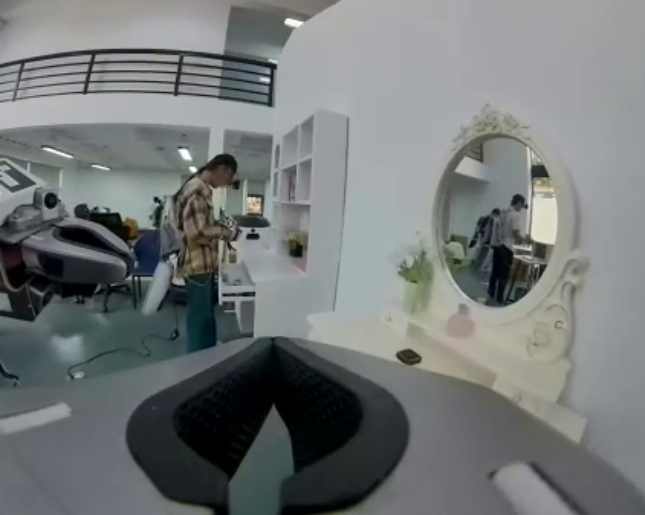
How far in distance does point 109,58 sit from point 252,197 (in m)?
4.038

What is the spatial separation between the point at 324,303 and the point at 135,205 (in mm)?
6031

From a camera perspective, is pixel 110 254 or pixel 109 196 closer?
pixel 110 254

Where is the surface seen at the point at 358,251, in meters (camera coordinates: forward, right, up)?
(1.467, 0.225, 0.036)

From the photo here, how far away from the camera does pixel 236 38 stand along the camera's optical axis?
9.610 feet

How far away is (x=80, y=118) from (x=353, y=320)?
14.322 feet

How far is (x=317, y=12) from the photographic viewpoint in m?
2.855

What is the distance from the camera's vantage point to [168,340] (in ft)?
5.831

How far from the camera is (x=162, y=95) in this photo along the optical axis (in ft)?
7.763

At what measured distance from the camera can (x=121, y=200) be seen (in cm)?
460.4

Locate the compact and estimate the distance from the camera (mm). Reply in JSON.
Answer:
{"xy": [407, 356], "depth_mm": 786}

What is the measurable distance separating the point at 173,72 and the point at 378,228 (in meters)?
3.866

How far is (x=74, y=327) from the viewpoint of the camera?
1.430 meters

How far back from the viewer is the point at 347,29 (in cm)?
127.3

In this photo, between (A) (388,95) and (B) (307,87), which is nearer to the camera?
(A) (388,95)

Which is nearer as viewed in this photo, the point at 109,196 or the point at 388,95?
the point at 388,95

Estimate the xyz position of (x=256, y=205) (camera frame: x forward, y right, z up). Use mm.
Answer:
(5198, -1560, 1216)

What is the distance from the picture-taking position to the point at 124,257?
166mm
